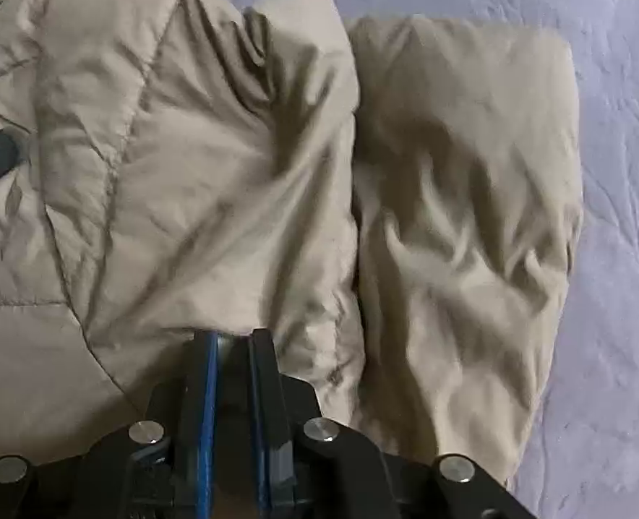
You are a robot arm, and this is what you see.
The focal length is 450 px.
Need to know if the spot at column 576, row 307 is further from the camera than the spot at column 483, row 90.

yes

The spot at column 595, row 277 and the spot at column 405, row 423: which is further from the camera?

the spot at column 595, row 277

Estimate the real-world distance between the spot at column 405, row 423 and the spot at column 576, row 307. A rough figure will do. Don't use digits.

nine centimetres

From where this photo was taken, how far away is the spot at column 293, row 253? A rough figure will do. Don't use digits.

fourteen centimetres

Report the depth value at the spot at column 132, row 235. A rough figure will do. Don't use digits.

fourteen centimetres

